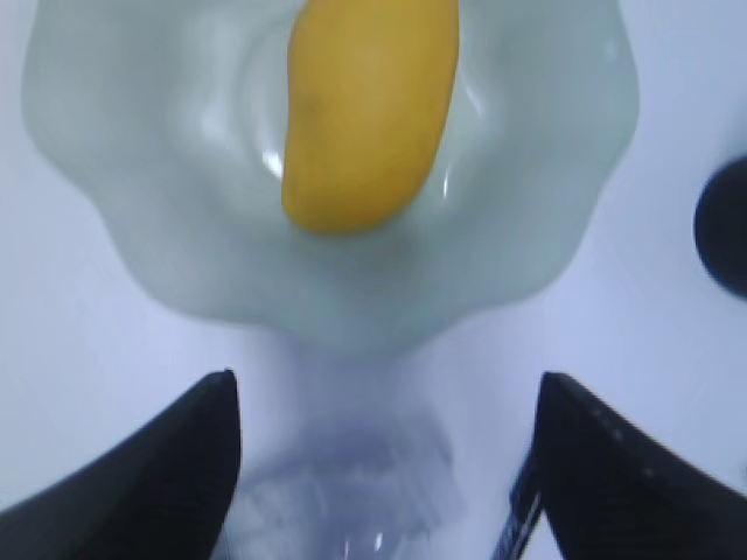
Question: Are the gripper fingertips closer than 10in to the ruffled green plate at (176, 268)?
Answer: Yes.

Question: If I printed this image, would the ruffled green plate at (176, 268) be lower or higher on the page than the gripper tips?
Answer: The ruffled green plate at (176, 268) is higher in the image.

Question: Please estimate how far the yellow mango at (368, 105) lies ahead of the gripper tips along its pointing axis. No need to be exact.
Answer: Still 4in.

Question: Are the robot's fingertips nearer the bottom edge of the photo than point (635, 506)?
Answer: No.

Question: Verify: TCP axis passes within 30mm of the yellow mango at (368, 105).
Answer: No.

